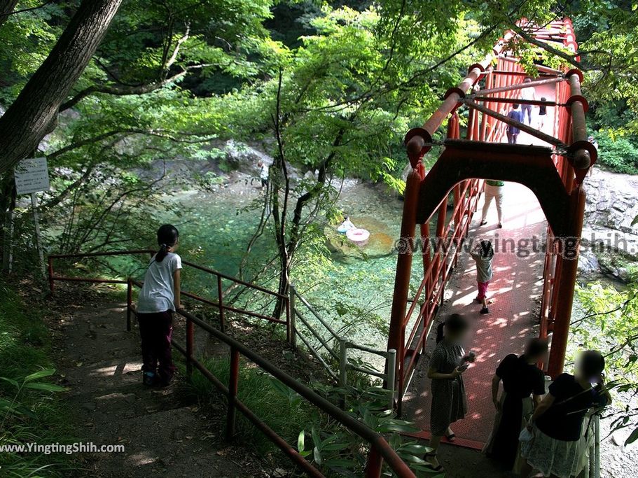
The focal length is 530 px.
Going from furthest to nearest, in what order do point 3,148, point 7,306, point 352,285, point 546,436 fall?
point 352,285 → point 7,306 → point 3,148 → point 546,436

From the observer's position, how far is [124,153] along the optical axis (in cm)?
946

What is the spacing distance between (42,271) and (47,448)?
16.5 ft

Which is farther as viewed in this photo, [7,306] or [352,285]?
[352,285]

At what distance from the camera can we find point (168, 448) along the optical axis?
3536mm

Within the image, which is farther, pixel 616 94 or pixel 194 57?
pixel 194 57

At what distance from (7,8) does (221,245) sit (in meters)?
10.7

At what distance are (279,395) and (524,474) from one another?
2.06 m

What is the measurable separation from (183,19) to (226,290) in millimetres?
5665

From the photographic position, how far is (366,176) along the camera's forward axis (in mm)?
21446

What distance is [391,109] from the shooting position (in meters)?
10.3

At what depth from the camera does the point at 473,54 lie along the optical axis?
979 cm

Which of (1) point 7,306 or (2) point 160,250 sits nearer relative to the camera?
(2) point 160,250

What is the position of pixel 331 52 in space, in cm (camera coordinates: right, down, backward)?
(20, -300, -856)

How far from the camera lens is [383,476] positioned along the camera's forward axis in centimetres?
310

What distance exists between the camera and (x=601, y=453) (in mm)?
6739

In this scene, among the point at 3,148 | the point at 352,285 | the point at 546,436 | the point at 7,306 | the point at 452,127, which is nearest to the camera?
the point at 546,436

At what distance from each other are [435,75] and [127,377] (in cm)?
716

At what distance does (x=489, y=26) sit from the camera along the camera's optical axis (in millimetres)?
7854

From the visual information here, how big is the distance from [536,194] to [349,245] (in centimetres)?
994

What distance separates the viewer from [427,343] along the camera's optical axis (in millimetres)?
6685

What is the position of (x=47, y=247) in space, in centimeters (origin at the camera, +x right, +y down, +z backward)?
(-454, 14, -905)

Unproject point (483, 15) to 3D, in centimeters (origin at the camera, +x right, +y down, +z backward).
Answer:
(216, -293, -694)
